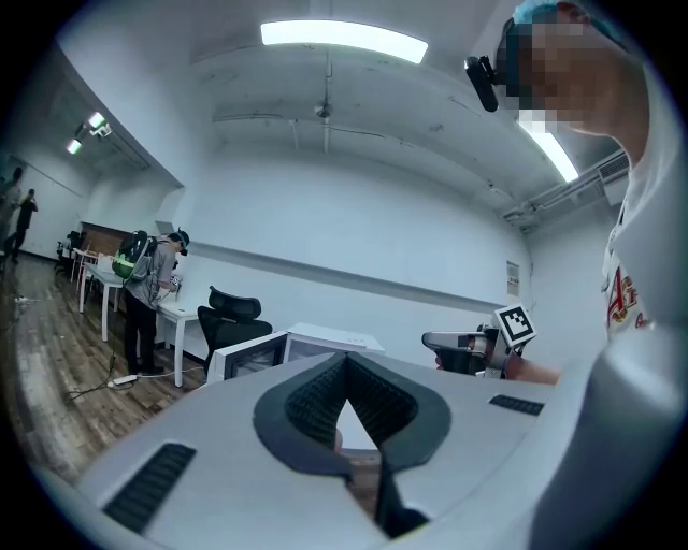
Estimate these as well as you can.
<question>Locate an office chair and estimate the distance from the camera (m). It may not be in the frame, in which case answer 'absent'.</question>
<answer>(232, 318), 0.8 m</answer>
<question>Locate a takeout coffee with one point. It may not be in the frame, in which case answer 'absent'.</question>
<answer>absent</answer>
